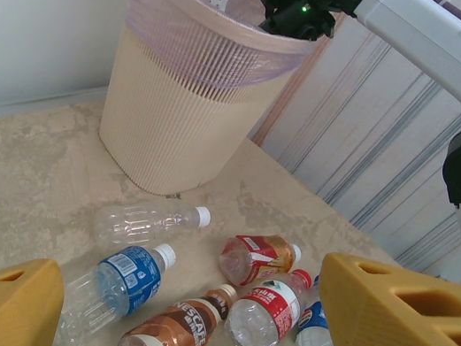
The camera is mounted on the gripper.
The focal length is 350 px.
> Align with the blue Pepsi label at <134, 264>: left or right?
Left.
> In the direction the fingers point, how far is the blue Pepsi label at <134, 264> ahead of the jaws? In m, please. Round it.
0.21 m.
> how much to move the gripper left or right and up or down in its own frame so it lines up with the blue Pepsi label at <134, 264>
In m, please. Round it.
Left: 0.06 m, then down: 0.21 m.
